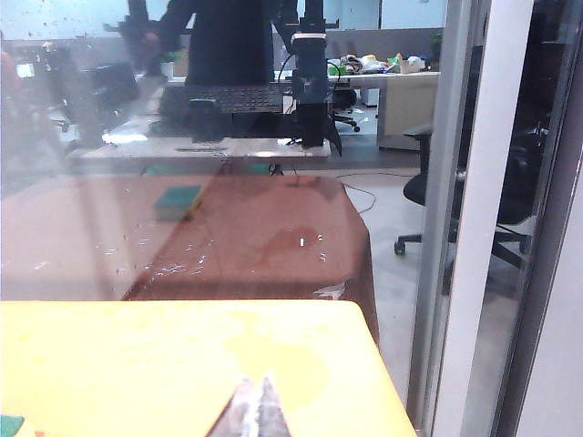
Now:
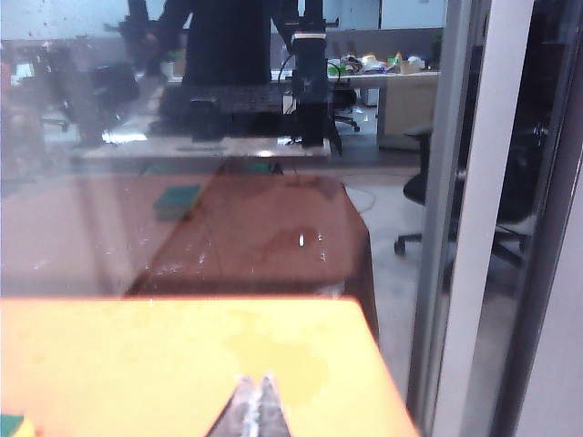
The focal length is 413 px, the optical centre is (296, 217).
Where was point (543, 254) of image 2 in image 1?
[543, 255]
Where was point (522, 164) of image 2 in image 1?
[522, 164]
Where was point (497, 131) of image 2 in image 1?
[497, 132]
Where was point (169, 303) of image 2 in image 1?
[169, 304]
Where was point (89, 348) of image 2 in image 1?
[89, 348]
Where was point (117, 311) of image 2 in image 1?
[116, 312]
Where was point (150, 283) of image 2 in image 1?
[150, 284]
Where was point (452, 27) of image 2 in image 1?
[452, 28]
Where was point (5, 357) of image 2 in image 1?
[4, 357]
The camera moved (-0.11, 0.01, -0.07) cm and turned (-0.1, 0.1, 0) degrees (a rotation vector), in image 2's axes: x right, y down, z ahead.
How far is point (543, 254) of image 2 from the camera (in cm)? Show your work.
In image 1: (543, 255)
Lens distortion: small
With the camera's turn undone = (543, 255) rotated by (0.1, -0.1, 0) degrees = (542, 254)
Disparity in x = 542 - 543 = -1 px, too small to triangulate
Depth: about 48.6 cm
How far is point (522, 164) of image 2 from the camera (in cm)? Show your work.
In image 1: (522, 164)
Lens distortion: small
With the camera's turn undone = (522, 164) rotated by (0.1, -0.1, 0) degrees = (521, 163)
Disparity in x = 521 - 522 = -1 px, too small to triangulate
Depth: about 45.0 cm
